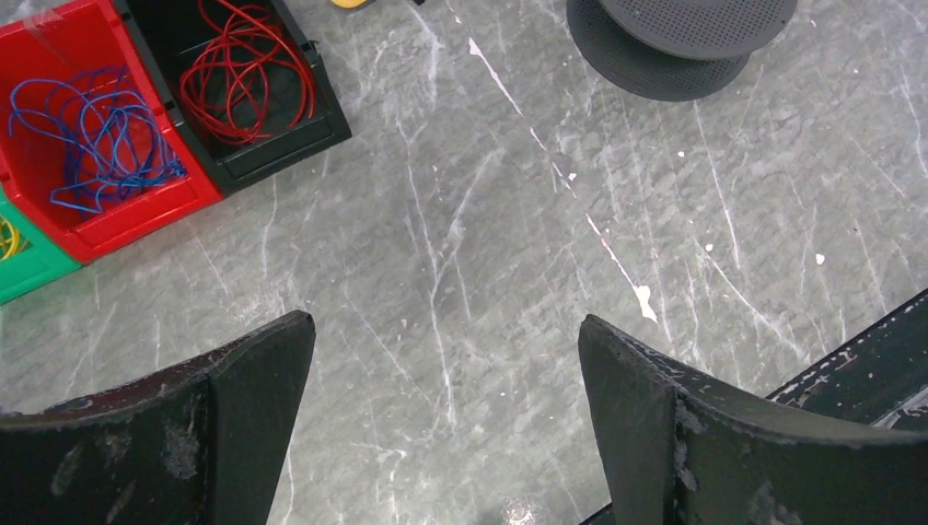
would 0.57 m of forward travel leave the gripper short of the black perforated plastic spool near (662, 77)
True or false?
False.
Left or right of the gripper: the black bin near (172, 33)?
Left.
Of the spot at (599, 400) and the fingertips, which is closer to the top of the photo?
The fingertips.
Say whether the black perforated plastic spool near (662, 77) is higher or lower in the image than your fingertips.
Higher.
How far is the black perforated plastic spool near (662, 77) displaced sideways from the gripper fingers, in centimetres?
Right: 19.8 cm.
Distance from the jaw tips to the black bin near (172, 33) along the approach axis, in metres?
0.344 m.
